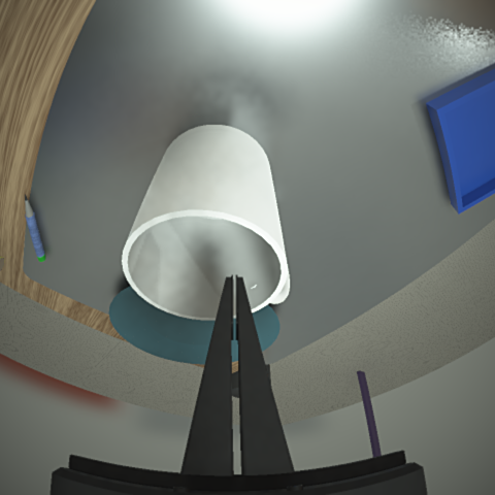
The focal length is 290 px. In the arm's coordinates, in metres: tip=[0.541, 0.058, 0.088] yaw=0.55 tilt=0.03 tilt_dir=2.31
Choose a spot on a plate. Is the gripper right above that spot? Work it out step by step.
Plate: at (176, 330)
Where the gripper would land: (235, 172)
Gap right in the image ≈ -0.081 m
Gap up in the image ≈ -0.240 m
Image right, in the arm's axes = (cos(yaw), sin(yaw)) = (cos(0.55), sin(0.55)) = (0.853, 0.523)
Image up, in the arm's axes = (-sin(yaw), cos(yaw)) = (-0.523, 0.853)
Move = gap right × image right + gap up × image up = -0.081 × (0.853, 0.523) + (-0.240) × (-0.523, 0.853) = (0.056, -0.247) m
Target = tip + move = (0.541, 0.058) + (0.056, -0.247) = (0.597, -0.189) m
Distance to move = √(0.056² + (-0.247)²) = 0.253 m
Lined up (within 0.02 m)? 0.253 ≥ 0.02, so no
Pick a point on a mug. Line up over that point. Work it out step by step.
Mug: at (204, 245)
Where the gripper would land: (235, 172)
Gap right in the image ≈ -0.023 m
Gap up in the image ≈ -0.046 m
Image right, in the arm's axes = (cos(yaw), sin(yaw)) = (cos(0.55), sin(0.55)) = (0.853, 0.523)
Image up, in the arm's axes = (-sin(yaw), cos(yaw)) = (-0.523, 0.853)
Move = gap right × image right + gap up × image up = -0.023 × (0.853, 0.523) + (-0.046) × (-0.523, 0.853) = (0.004, -0.051) m
Target = tip + move = (0.541, 0.058) + (0.004, -0.051) = (0.545, 0.007) m
Distance to move = √(0.004² + (-0.051)²) = 0.051 m
Lined up to begin with (within 0.02 m)? 0.051 ≥ 0.02, so no
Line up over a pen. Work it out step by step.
Pen: at (34, 231)
Where the gripper would land: (235, 172)
Gap right in the image ≈ -0.207 m
Gap up in the image ≈ -0.054 m
Image right, in the arm's axes = (cos(yaw), sin(yaw)) = (cos(0.55), sin(0.55)) = (0.853, 0.523)
Image up, in the arm's axes = (-sin(yaw), cos(yaw)) = (-0.523, 0.853)
Move = gap right × image right + gap up × image up = -0.207 × (0.853, 0.523) + (-0.054) × (-0.523, 0.853) = (-0.148, -0.154) m
Target = tip + move = (0.541, 0.058) + (-0.148, -0.154) = (0.393, -0.096) m
Distance to move = √((-0.148)² + (-0.154)²) = 0.214 m
Lined up to begin with (within 0.02 m)? 0.214 ≥ 0.02, so no
